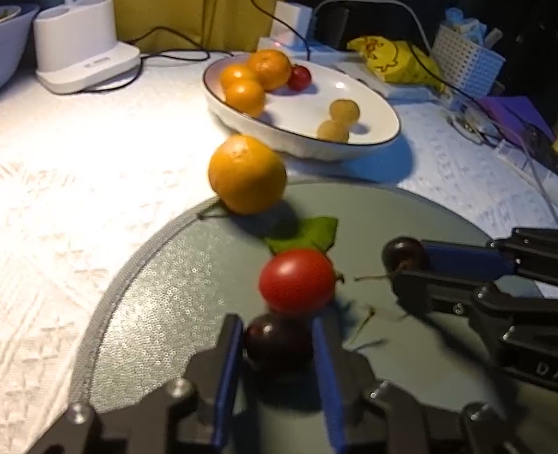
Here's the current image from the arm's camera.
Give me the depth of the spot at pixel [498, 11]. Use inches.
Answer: approximately 26.3 in
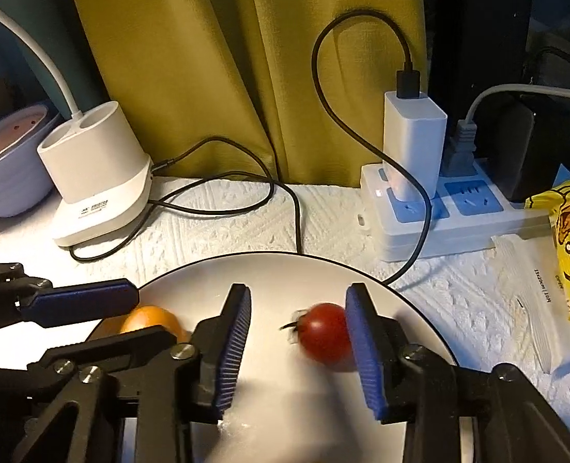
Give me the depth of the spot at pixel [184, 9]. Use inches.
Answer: approximately 6.1 in
